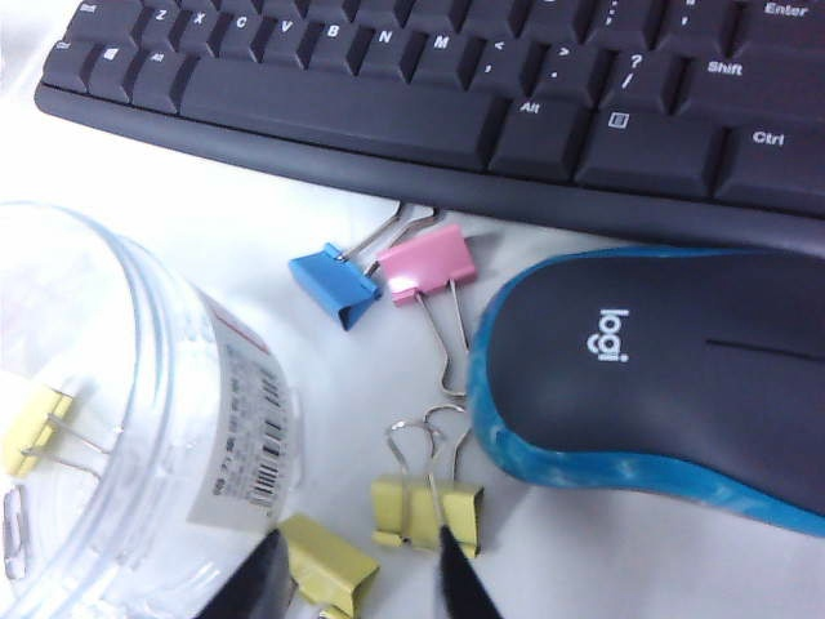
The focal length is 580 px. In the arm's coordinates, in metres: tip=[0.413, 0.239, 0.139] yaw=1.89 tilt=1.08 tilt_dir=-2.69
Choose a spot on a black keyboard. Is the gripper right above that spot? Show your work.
Black keyboard: at (640, 119)
Going straight down, the gripper lands at: (437, 570)
Gap right in the image ≈ 0.060 m
Gap up in the image ≈ 0.103 m
Image right, in the arm's axes = (cos(yaw), sin(yaw)) = (cos(1.89), sin(1.89)) = (-0.314, 0.949)
Image up, in the arm's axes = (-sin(yaw), cos(yaw)) = (-0.949, -0.314)
Move = gap right × image right + gap up × image up = 0.060 × (-0.314, 0.949) + 0.103 × (-0.949, -0.314) = (-0.117, 0.025) m
Target = tip + move = (0.413, 0.239) + (-0.117, 0.025) = (0.296, 0.264) m
Distance to move = √((-0.117)² + 0.025²) = 0.120 m
Lined up (within 0.02 m)? 0.120 ≥ 0.02, so no
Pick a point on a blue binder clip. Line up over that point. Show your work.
Blue binder clip: at (344, 290)
Going straight down, the gripper lands at: (437, 570)
Gap right in the image ≈ -0.025 m
Gap up in the image ≈ 0.073 m
Image right, in the arm's axes = (cos(yaw), sin(yaw)) = (cos(1.89), sin(1.89)) = (-0.314, 0.949)
Image up, in the arm's axes = (-sin(yaw), cos(yaw)) = (-0.949, -0.314)
Move = gap right × image right + gap up × image up = -0.025 × (-0.314, 0.949) + 0.073 × (-0.949, -0.314) = (-0.061, -0.047) m
Target = tip + move = (0.413, 0.239) + (-0.061, -0.047) = (0.352, 0.192) m
Distance to move = √((-0.061)² + (-0.047)²) = 0.077 m
Lined up already (within 0.02 m)? 0.077 ≥ 0.02, so no
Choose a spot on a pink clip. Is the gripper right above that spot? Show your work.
Pink clip: at (422, 265)
Going straight down, the gripper lands at: (437, 570)
Gap right in the image ≈ -0.001 m
Gap up in the image ≈ 0.078 m
Image right, in the arm's axes = (cos(yaw), sin(yaw)) = (cos(1.89), sin(1.89)) = (-0.314, 0.949)
Image up, in the arm's axes = (-sin(yaw), cos(yaw)) = (-0.949, -0.314)
Move = gap right × image right + gap up × image up = -0.001 × (-0.314, 0.949) + 0.078 × (-0.949, -0.314) = (-0.074, -0.025) m
Target = tip + move = (0.413, 0.239) + (-0.074, -0.025) = (0.339, 0.214) m
Distance to move = √((-0.074)² + (-0.025)²) = 0.078 m
Lined up (within 0.02 m)? 0.078 ≥ 0.02, so no
